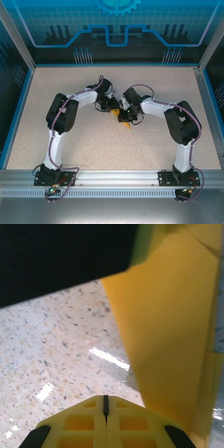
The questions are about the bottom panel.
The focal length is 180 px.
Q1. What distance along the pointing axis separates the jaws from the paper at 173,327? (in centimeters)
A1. 0.9

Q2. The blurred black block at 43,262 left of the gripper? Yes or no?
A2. Yes.

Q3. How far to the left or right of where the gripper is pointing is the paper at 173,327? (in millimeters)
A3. 30 right

